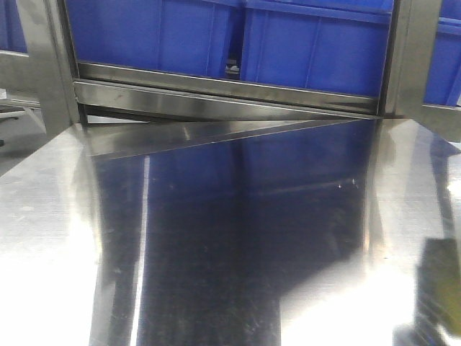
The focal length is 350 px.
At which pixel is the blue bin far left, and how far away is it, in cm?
(12, 34), 70.5 cm
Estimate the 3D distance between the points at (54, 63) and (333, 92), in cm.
52.5
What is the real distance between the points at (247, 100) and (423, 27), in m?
0.32
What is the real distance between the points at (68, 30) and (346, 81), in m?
0.53
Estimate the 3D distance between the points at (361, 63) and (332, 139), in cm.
16.0
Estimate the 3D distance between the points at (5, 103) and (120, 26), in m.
0.28
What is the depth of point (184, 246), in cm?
31.3
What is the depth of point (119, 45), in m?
0.71
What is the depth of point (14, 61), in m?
0.67
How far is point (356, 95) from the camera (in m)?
0.72
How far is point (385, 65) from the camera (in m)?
0.66
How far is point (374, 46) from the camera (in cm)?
68.8
